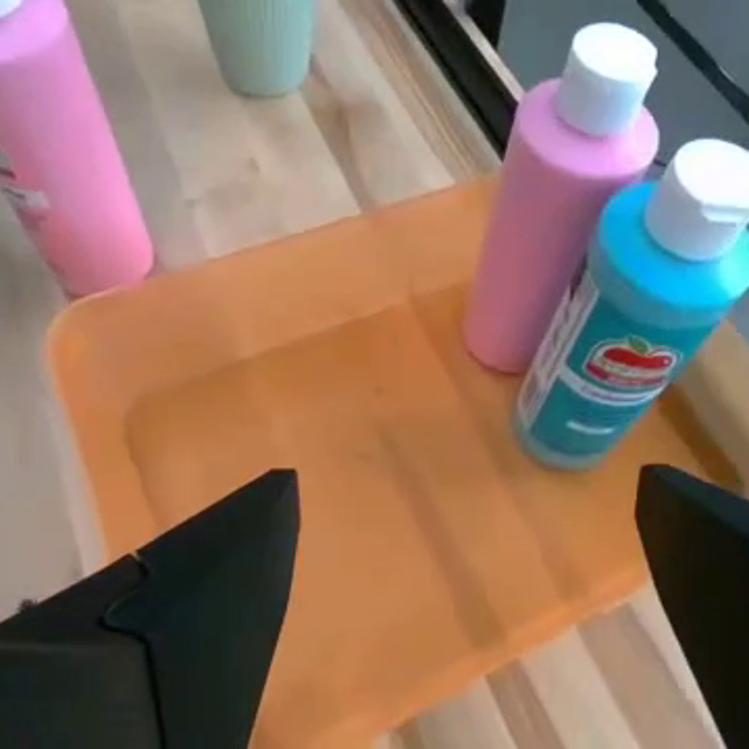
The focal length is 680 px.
Q: To crop the teal bottle located at <664, 279> out of the photo while keeping the mint-green cup located at <263, 30>, which edge should you trim from: top or bottom?
A: bottom
Q: If the mint-green cup located at <263, 30> were turned to face toward the teal bottle located at <664, 279>, which way would it face in the image, right or left?
A: right
Q: To close the gap between the teal bottle located at <664, 279> and the mint-green cup located at <263, 30> by moving only the teal bottle located at <664, 279>, which way should the arm slide it in the image, right or left?
A: left
Q: Towing the teal bottle located at <664, 279> and the mint-green cup located at <263, 30> away from the lens together, is the teal bottle located at <664, 279> the trailing one?
A: yes
Q: Suppose a depth sensor's output is colored so far things are bright and near things are dark. Which of the mint-green cup located at <263, 30> or the teal bottle located at <664, 279> shows up brighter?
A: the mint-green cup
